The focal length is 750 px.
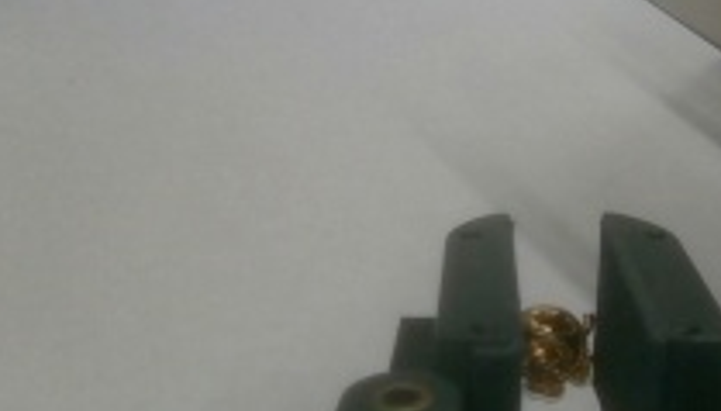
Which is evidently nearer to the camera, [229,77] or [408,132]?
[408,132]

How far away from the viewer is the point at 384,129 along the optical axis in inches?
9.23

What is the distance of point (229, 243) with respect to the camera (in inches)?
8.41

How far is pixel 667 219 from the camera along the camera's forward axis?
20.1 cm

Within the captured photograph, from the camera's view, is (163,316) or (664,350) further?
(163,316)

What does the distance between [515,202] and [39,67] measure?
0.17 m

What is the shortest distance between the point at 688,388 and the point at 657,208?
0.476 feet

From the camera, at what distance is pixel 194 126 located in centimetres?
24.4

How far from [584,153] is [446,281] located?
0.482 feet

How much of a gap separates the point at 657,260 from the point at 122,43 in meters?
0.23

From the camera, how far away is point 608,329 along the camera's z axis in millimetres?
88

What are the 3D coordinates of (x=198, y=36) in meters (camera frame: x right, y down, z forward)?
(-0.054, -0.058, 0.272)

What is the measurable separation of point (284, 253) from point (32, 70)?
0.12 metres

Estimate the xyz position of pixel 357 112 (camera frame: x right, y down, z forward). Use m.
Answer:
(0.000, -0.029, 0.241)

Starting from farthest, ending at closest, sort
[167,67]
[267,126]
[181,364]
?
[167,67] > [267,126] > [181,364]

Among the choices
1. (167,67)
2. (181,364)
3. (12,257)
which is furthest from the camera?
(167,67)

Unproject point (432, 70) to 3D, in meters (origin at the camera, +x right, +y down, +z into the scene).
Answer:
(0.025, -0.044, 0.249)

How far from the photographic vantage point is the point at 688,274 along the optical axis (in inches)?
3.17

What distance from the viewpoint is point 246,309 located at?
0.20 metres

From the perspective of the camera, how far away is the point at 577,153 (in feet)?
0.72

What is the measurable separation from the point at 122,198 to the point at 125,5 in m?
0.09

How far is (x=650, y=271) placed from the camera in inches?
3.21

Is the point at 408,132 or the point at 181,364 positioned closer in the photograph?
the point at 181,364
